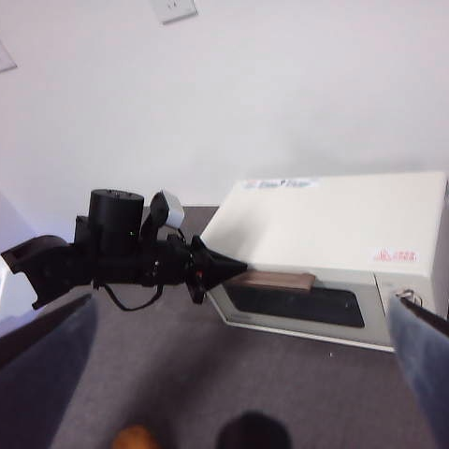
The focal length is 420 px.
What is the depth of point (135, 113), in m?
1.035
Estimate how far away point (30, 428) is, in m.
0.094
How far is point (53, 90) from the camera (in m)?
1.089
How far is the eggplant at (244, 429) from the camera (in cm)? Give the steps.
Real span ≈ 10.3 cm
Edge pixels: (220, 429), (286, 429)
Apparent span = 286 − 220 = 66 px
Distance = focal length × real span ÷ apparent span = 420 × 10.3 ÷ 66 = 65.5 cm
